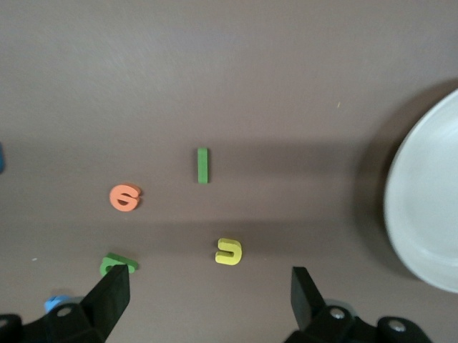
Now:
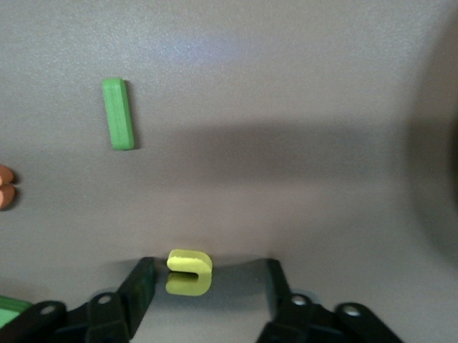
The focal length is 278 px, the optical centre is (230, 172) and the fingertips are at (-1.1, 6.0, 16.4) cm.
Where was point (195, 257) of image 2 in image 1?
[233, 243]
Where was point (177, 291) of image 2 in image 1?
[221, 261]
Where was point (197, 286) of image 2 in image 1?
[232, 259]
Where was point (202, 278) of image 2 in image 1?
[236, 255]
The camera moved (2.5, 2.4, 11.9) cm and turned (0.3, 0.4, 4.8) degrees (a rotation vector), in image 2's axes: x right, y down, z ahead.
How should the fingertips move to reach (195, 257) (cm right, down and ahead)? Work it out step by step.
In image 1: (233, 243)
Lens distortion: small
Without the rotation = (233, 243) rotated by (-0.3, -0.4, -4.8) degrees = (237, 244)
Shift in x = 237 − 195 = 42 px
Pixels from centre = 237 − 230 = 7 px
Depth = (focal length × move right − pixels from centre × move ahead) / shift = (278 × 2.5 − 7 × 11.9) / 42 = (695 − 83.3) / 42 = 611.7 / 42 = 14.6 cm
Right of the camera = (x − centre x) × depth / focal length = (195 − 230) × 14.6 / 278 = -1.8 cm
Down from the camera = (y − centre y) × depth / focal length = (257 − 172) × 14.6 / 278 = 4.5 cm
From the fingertips = (right, down, depth) − fingertips = (-1.8, 4.5, 14.6) − (-1.1, 6.0, 16.4) = (-0.7, -1.5, -1.8) cm
If I closed now, would that point be between the fingertips? maybe
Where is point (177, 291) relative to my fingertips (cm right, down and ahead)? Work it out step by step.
In image 1: (221, 261)
Lens distortion: small
Without the rotation = (221, 261) rotated by (-0.3, -0.4, -4.8) degrees = (227, 263)
Shift in x = 227 − 177 = 50 px
Pixels from centre = 227 − 230 = -3 px
Depth = (focal length × move right − pixels from centre × move ahead) / shift = (278 × 2.5 − (-3) × 11.9) / 50 = (695 − (-35.7)) / 50 = 730.7 / 50 = 14.6 cm
Right of the camera = (x − centre x) × depth / focal length = (177 − 230) × 14.6 / 278 = -2.8 cm
Down from the camera = (y − centre y) × depth / focal length = (291 − 172) × 14.6 / 278 = 6.2 cm
From the fingertips = (right, down, depth) − fingertips = (-2.8, 6.2, 14.6) − (-1.1, 6.0, 16.4) = (-1.7, 0.2, -1.8) cm
If I closed now, would that point be between the fingertips? yes
